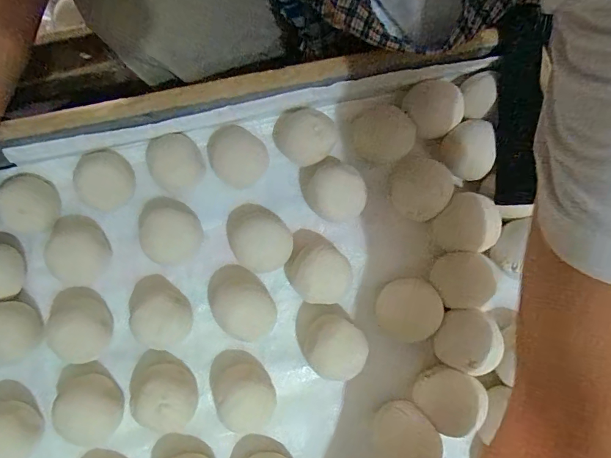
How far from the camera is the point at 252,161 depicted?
1.257 feet

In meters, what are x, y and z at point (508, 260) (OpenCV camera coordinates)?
(0.178, 0.028, 0.376)

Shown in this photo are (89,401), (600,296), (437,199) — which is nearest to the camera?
(600,296)

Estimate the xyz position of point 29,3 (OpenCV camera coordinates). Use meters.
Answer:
(-0.218, -0.178, 0.301)

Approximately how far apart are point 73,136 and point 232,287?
8.16 inches

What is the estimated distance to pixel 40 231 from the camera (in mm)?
371

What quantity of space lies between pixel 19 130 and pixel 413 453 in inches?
17.63

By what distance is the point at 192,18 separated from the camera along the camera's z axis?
0.370 meters

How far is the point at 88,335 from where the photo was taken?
0.357 meters

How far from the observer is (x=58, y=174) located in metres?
0.385

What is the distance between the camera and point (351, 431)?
36.2 cm

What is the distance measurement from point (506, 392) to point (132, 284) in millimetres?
351

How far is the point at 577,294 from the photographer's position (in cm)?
21.4

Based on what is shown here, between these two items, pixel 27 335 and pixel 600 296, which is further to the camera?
pixel 27 335

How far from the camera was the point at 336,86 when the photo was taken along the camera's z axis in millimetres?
383

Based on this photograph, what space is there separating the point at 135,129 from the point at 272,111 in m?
0.131

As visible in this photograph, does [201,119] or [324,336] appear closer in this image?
[324,336]

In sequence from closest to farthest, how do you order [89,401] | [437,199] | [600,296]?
[600,296], [89,401], [437,199]

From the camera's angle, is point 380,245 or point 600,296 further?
point 380,245

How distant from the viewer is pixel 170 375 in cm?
34.0

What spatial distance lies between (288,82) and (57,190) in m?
0.255

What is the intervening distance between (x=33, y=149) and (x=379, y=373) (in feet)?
1.260

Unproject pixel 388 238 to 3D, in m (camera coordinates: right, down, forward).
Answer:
(0.079, 0.009, 0.398)
